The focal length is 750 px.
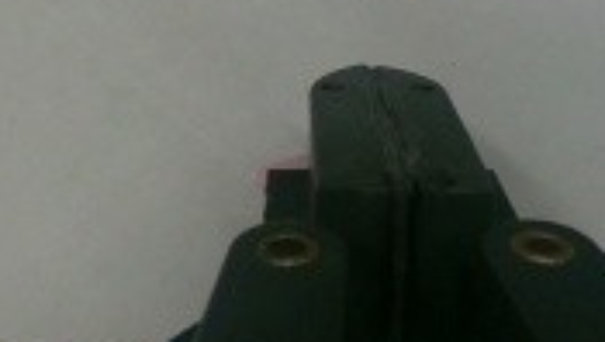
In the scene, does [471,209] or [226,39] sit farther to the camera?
[226,39]

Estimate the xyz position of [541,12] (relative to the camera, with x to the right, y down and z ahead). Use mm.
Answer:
(42, -28, 131)

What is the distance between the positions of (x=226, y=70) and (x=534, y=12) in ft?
0.18

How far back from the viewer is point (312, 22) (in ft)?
0.43

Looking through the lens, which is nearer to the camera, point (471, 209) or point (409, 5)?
point (471, 209)

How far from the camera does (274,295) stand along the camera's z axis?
6.8 cm

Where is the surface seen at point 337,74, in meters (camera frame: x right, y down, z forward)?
(0.006, -0.017, 0.126)

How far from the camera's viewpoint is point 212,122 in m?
0.13

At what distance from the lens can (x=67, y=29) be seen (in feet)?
0.43

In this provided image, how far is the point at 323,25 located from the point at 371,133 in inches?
1.85

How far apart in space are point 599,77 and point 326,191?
0.231 feet

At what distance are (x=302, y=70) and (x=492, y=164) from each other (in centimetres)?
3.6

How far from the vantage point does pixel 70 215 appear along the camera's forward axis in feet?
0.41

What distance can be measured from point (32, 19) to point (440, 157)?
8.5 centimetres

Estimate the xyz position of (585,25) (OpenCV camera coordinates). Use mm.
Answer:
(50, -26, 130)

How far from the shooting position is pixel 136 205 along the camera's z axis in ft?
0.41

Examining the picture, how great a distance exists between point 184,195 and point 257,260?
53 millimetres

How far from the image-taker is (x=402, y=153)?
0.09m

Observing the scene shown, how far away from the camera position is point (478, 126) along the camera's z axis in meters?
0.13

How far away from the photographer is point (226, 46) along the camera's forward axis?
131mm
